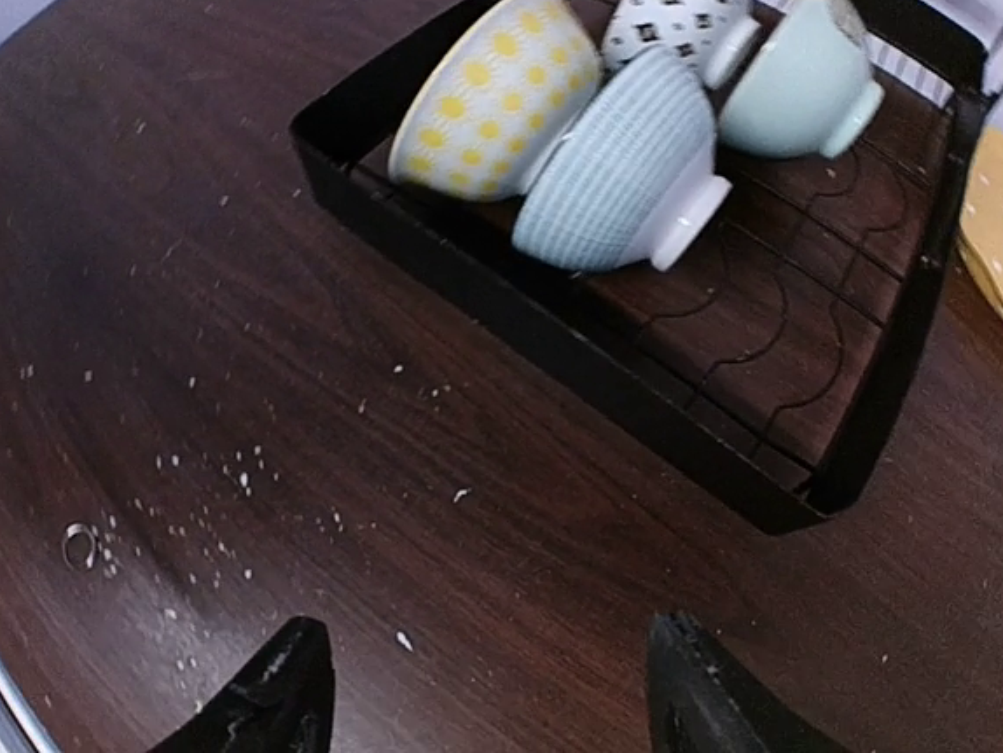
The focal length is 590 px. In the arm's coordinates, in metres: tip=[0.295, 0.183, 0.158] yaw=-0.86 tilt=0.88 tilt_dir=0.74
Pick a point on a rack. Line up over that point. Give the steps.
Rack: at (666, 411)
Where the gripper would land: (498, 624)
Error right in the picture ≈ 0.060 m
Error up in the picture ≈ 0.070 m
Picture right, in the arm's axes = (cos(yaw), sin(yaw)) = (cos(-0.86), sin(-0.86)) = (0.652, -0.758)
Picture up, in the arm's axes = (-sin(yaw), cos(yaw)) = (0.758, 0.652)
Move = error right × picture right + error up × picture up = 0.060 × (0.652, -0.758) + 0.070 × (0.758, 0.652) = (0.092, 0.000) m
Goal = tip + move = (0.295, 0.183) + (0.092, 0.000) = (0.387, 0.183) m
Length of the move = √(0.092² + 0.000²) = 0.092 m
Lined up before moving (within 0.02 m)? 0.092 ≥ 0.02, so no
